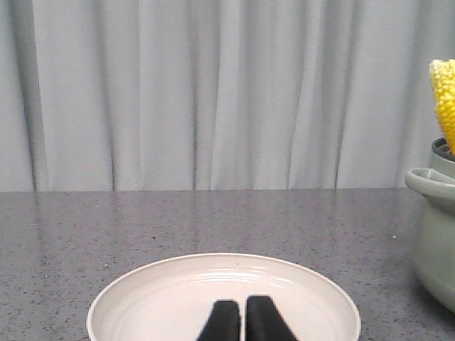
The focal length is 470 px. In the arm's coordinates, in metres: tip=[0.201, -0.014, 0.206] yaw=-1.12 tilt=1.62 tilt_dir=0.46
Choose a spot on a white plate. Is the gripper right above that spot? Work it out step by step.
White plate: pixel (145, 316)
Going straight down, the gripper lands: below the picture
Gap right in the picture ≈ -0.066 m
Gap up in the picture ≈ 0.227 m
Picture right, in the arm's axes = (cos(yaw), sin(yaw)) = (cos(-1.12), sin(-1.12)) = (0.436, -0.900)
Picture up, in the arm's axes = (-sin(yaw), cos(yaw)) = (0.900, 0.436)
Move = gap right × picture right + gap up × picture up = -0.066 × (0.436, -0.900) + 0.227 × (0.900, 0.436) = (0.176, 0.158) m
Goal = tip + move = (0.201, -0.014) + (0.176, 0.158) = (0.377, 0.144) m
Length of the move = √(0.176² + 0.158²) = 0.237 m
Lined up (within 0.02 m)? 0.237 ≥ 0.02, so no
